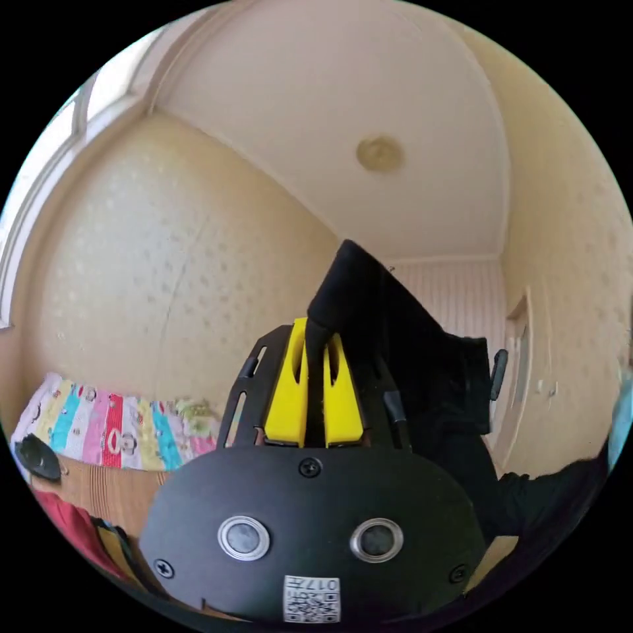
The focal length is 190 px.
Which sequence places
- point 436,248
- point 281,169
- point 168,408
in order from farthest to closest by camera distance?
1. point 436,248
2. point 281,169
3. point 168,408

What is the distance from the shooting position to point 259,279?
1656mm

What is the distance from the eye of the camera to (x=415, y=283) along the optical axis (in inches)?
101.09

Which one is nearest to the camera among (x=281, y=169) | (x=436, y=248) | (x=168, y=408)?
(x=168, y=408)

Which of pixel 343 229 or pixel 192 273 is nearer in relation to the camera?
pixel 192 273

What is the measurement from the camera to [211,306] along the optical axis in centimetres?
133.5

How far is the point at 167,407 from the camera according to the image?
0.955 metres

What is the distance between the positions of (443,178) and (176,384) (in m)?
2.879

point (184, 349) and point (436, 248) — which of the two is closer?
point (184, 349)

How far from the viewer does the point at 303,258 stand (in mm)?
2047

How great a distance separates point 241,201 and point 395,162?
1463mm

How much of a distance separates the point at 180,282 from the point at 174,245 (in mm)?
286

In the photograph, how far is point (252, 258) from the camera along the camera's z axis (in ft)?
5.172

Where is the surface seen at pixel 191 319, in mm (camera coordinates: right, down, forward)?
(-977, -29, 1214)

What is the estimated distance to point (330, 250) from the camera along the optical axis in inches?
94.15

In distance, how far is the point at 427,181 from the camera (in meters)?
1.297

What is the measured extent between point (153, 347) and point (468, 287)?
3.416 meters

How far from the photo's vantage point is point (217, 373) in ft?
4.548

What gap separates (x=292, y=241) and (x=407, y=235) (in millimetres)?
1550

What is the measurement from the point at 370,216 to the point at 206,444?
272.2cm

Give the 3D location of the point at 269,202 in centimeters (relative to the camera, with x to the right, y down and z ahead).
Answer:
(-53.0, -125.2, 164.8)

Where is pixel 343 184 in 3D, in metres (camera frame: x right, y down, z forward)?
(0.252, -1.493, 1.678)

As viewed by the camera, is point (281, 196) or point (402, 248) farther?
point (402, 248)
